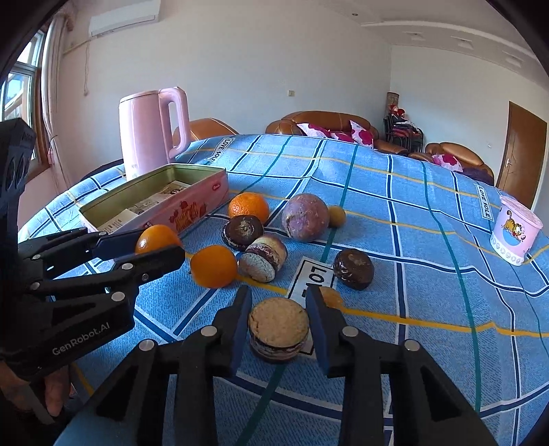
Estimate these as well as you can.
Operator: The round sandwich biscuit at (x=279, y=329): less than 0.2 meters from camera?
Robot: Yes
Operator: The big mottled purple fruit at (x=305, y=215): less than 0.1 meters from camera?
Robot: No
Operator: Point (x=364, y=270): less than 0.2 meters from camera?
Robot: Yes
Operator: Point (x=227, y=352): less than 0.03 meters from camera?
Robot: No
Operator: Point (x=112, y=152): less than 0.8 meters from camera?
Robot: No
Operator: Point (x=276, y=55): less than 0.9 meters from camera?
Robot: No
